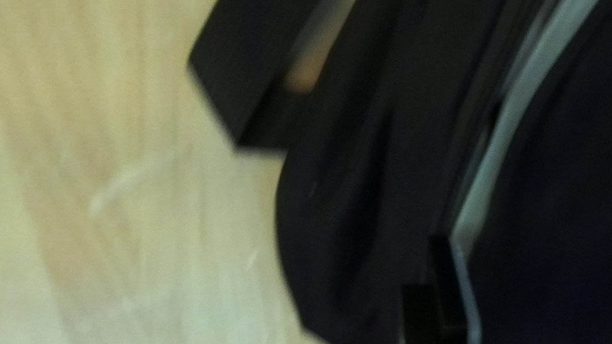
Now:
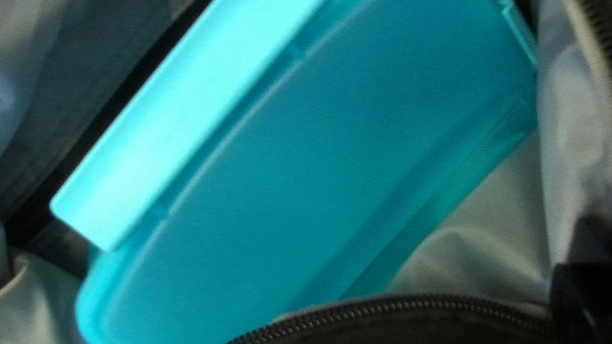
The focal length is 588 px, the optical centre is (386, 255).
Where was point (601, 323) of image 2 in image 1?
on the gripper
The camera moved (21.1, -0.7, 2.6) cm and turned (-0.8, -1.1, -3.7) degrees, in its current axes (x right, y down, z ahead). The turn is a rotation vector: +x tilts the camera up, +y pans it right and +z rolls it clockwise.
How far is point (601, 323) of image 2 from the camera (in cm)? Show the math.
Match in image 1: it moves with the camera, so can't triangulate
Depth by eye ≈ 11.7 cm
